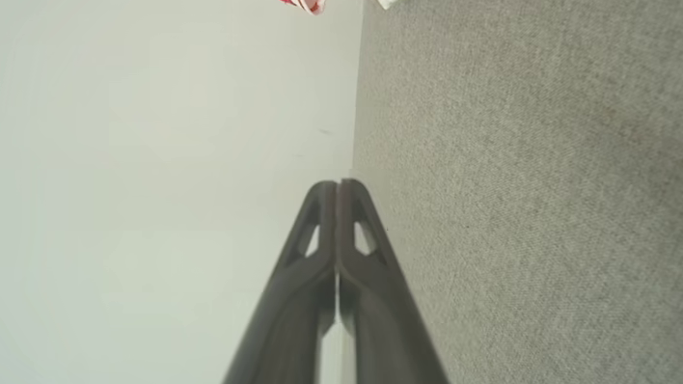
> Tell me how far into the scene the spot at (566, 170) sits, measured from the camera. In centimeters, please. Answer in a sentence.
Relative to the camera, the spot at (566, 170) sits at a depth of 16.0 centimeters.
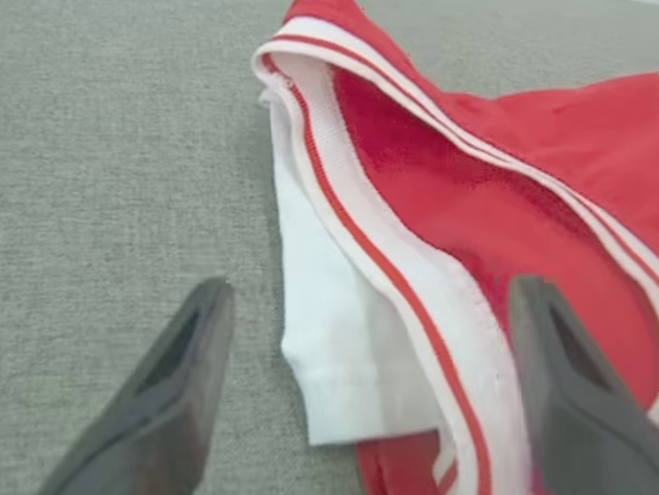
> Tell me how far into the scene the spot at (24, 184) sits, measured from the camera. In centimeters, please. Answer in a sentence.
Relative to the camera, the spot at (24, 184) sits at a depth of 21.4 centimeters.
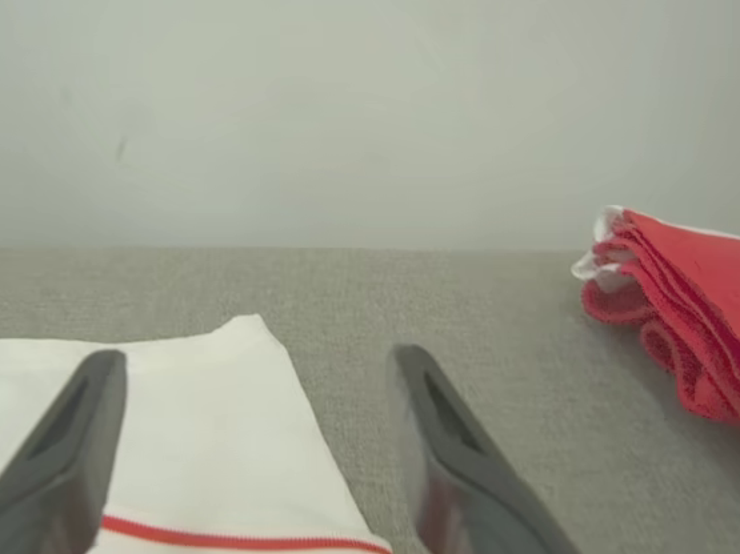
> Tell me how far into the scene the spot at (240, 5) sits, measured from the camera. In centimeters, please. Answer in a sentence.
Relative to the camera, the spot at (240, 5) sits at a depth of 43.7 centimeters.
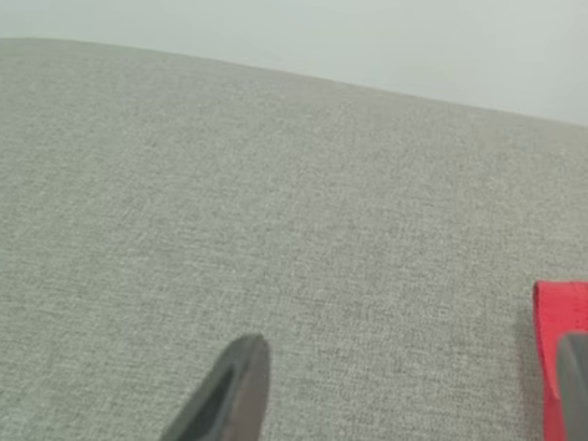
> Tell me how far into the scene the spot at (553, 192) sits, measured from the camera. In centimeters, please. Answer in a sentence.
Relative to the camera, the spot at (553, 192) sits at a depth of 34.0 centimeters.
